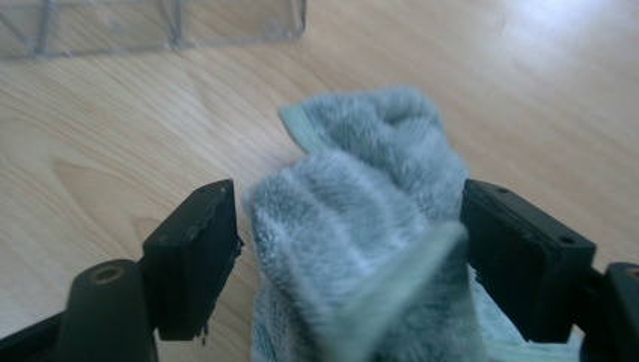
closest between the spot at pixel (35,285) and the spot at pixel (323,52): The spot at pixel (35,285)
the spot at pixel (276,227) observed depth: 131 millimetres
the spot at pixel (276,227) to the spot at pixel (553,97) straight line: 208 millimetres
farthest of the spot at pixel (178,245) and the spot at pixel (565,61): The spot at pixel (565,61)
